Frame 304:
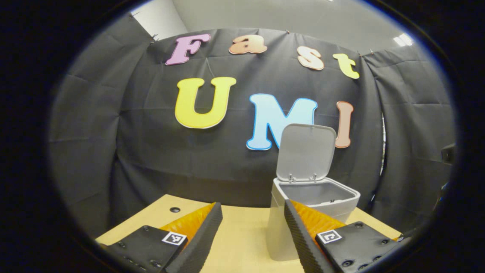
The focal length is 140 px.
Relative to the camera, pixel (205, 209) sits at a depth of 120 millimetres.
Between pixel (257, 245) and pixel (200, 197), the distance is 482 millimetres.
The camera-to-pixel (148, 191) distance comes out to 740 millimetres.
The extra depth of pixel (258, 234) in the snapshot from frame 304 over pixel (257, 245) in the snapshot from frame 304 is 77 millimetres.
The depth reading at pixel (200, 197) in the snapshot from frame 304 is 725 millimetres.
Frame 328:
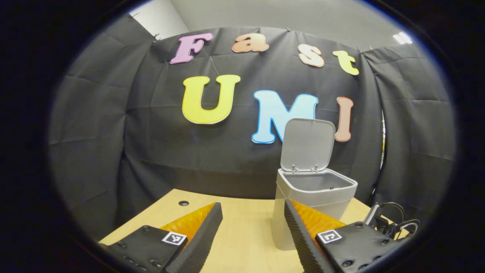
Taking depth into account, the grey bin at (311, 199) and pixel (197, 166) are 674 millimetres apart.
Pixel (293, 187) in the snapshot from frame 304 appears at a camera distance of 411 millimetres.
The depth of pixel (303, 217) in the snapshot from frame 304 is 94 millimetres.
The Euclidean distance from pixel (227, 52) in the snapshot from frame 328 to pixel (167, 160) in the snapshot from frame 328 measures 912 millimetres.
